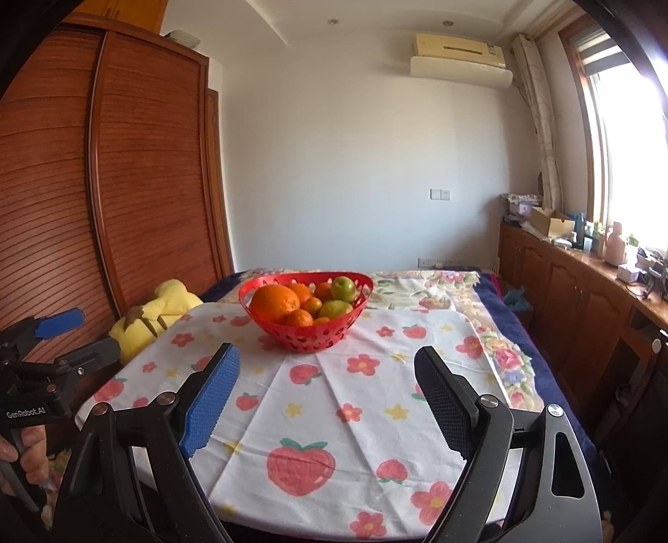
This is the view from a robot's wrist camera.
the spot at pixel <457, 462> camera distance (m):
0.21
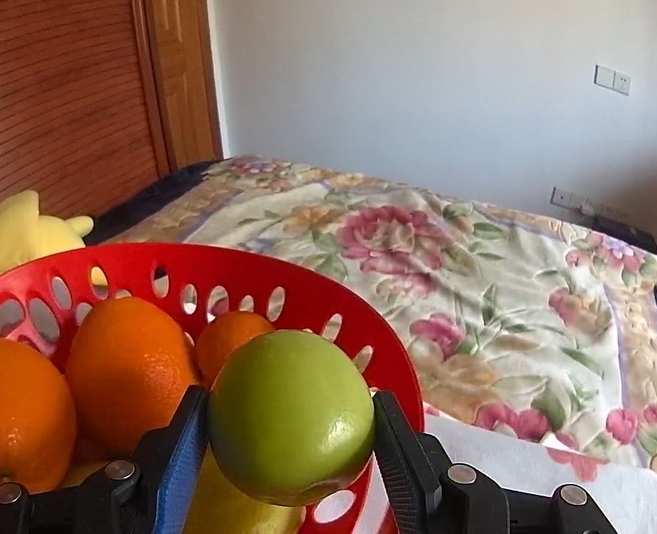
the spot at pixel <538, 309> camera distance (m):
0.72
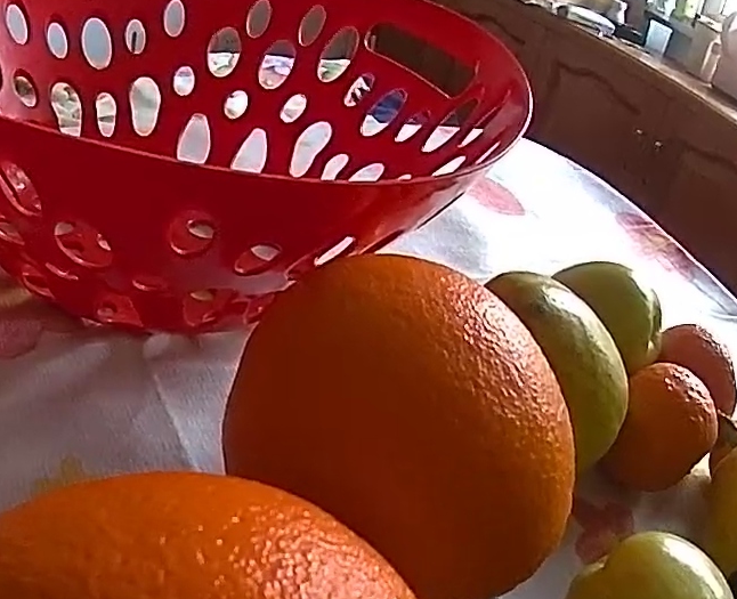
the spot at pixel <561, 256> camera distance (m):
0.37
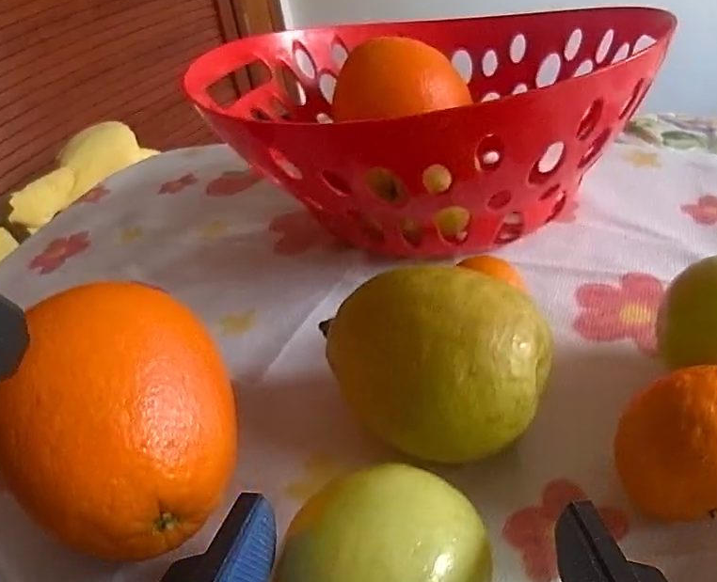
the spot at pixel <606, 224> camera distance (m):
0.27
